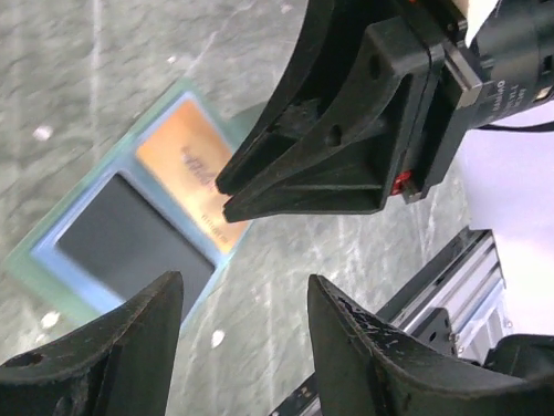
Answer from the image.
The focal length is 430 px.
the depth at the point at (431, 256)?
50 centimeters.

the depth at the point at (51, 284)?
21 centimeters.

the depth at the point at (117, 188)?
24 centimeters.

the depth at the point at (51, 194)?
21 centimeters.

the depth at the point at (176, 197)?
26 centimeters.

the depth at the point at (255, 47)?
33 centimeters.

